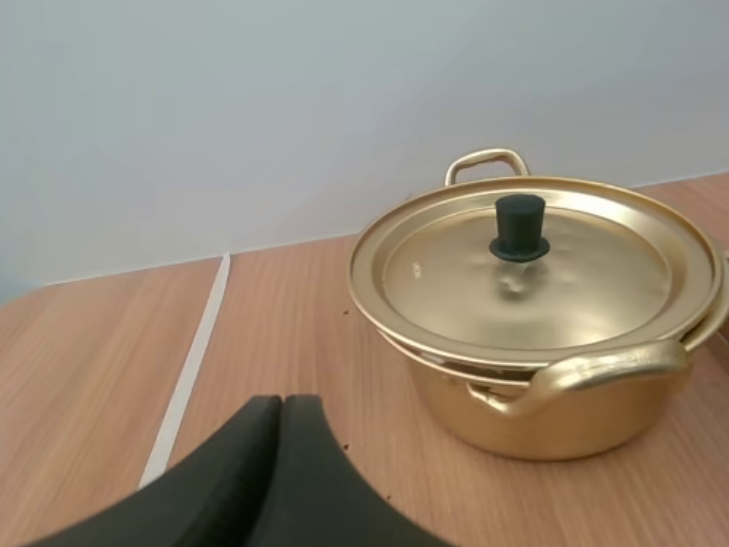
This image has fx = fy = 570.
Is pixel column 343, row 223 or the pot at column 549, row 313 the nearer one? Answer in a sentence. Of pixel column 343, row 223 and the pot at column 549, row 313, nearest the camera position is the pot at column 549, row 313.
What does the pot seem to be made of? Gold-colored metal
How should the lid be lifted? By the knob on top
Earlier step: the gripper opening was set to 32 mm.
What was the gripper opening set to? The gripper opening was set to 32 mm.
Give the depth of pixel column 665, row 372 relative to the camera. No need to be exact. Answer in a sentence. In camera coordinates, pixel column 665, row 372 has a depth of 184 millimeters.
Find the depth of pixel column 131, row 536. No need to be exact. Answer in a sentence. Pixel column 131, row 536 lies at roughly 63 millimeters from the camera.
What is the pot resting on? A wood-look surface
If you measured straight from pixel column 457, row 391 to pixel column 18, row 171 with a ruler, what would you get? No need to be exact. Answer in a sentence. The 3D distance between pixel column 457, row 391 and pixel column 18, row 171 comes to 410 millimeters.
